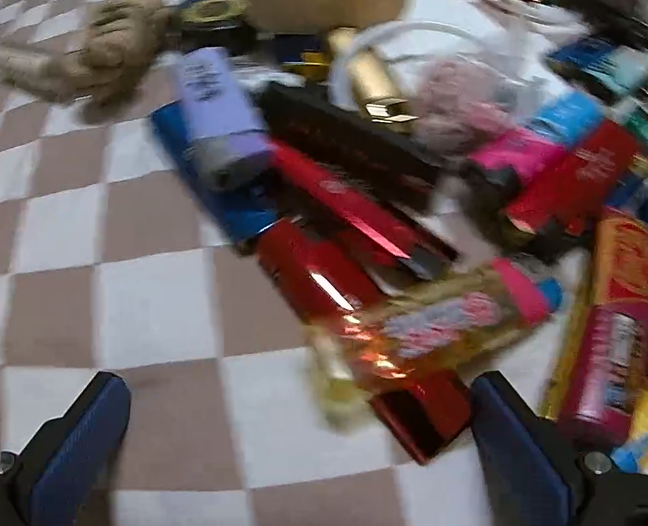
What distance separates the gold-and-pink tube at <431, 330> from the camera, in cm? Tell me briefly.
The distance from the camera to the gold-and-pink tube at <431, 330> is 9.7 centimeters.

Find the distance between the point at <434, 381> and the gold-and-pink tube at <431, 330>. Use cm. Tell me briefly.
Going straight from the point at <434, 381> to the gold-and-pink tube at <431, 330> covers 1.4 centimeters.

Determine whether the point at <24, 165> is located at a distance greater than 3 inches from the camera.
Yes

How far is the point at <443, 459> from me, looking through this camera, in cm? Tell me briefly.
Seen from the camera, the point at <443, 459> lies at a depth of 9.5 centimeters.

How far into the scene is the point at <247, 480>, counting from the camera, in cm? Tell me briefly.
Seen from the camera, the point at <247, 480> lies at a depth of 9.3 centimeters.

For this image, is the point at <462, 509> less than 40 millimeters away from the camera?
No

